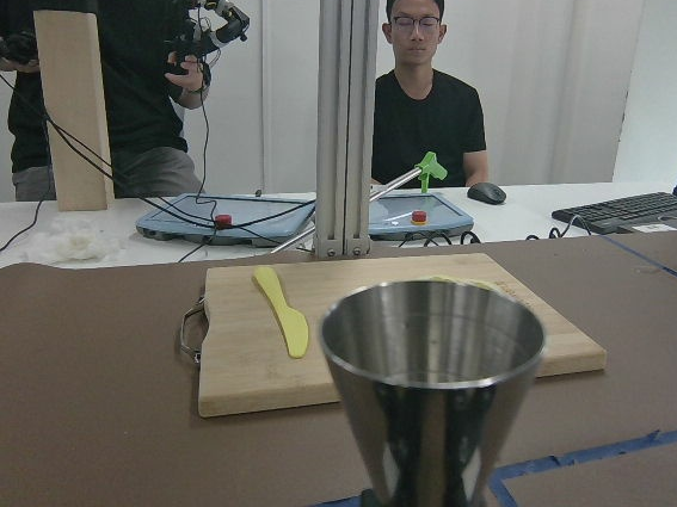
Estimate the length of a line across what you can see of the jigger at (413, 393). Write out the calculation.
Actual size ≈ 5.4 cm
Edges: (339, 393), (525, 393)
Size in the image = 525 - 339 = 186 px
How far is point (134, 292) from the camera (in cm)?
57.0
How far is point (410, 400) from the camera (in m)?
0.148
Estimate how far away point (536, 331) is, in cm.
17.4
